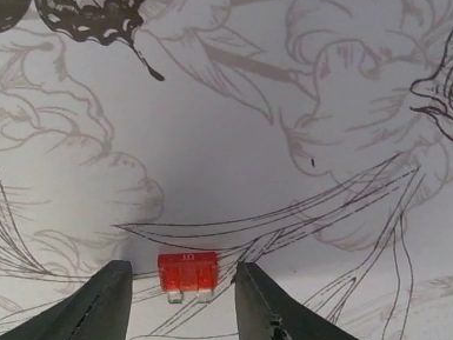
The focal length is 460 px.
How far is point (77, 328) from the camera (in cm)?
8.8
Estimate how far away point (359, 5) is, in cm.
12.0
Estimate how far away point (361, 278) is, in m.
0.154
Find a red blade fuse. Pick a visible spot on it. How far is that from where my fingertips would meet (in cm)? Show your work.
Where the fingertips would meet: pixel (170, 271), depth ≈ 14.9 cm
Red blade fuse: pixel (186, 271), depth ≈ 14.9 cm
Forward = object depth - fingertip depth = 14.9 - 14.9 = 0.0 cm
Right of the fingertips ≈ 0.5 cm
Down from the fingertips ≈ 0.0 cm
Straight-line distance = √(forward² + right² + down²) = √(0.0² + 0.5² + 0.0²) = 0.5 cm
